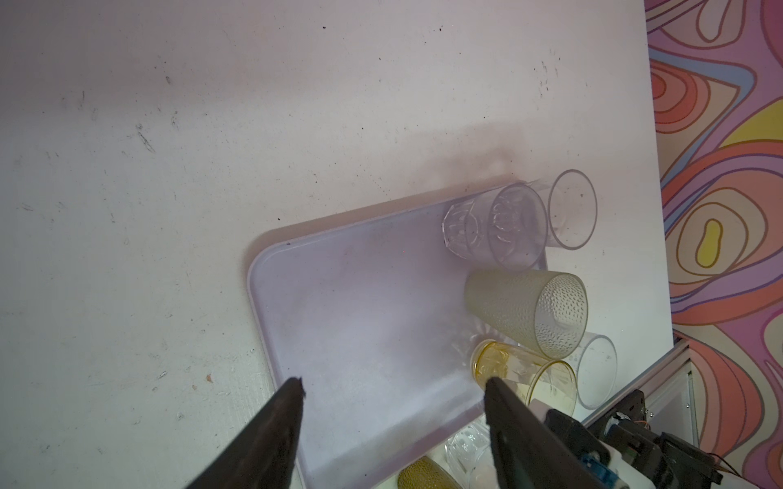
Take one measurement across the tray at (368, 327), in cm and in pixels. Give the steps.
Real size ≈ 27.0 cm
Edges: (353, 224), (414, 459)
Size in the image = √((414 − 353)² + (459 − 224)²) = 243 px
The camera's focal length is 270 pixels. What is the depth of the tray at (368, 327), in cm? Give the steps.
Distance from the camera = focal length × real size ÷ size in the image = 270 × 27.0 ÷ 243 = 30.0 cm
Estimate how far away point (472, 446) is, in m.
0.330
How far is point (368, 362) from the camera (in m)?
0.304
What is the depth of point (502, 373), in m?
0.338
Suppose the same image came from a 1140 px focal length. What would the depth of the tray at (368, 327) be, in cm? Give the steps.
Distance from the camera = focal length × real size ÷ size in the image = 1140 × 27.0 ÷ 243 = 126.7 cm
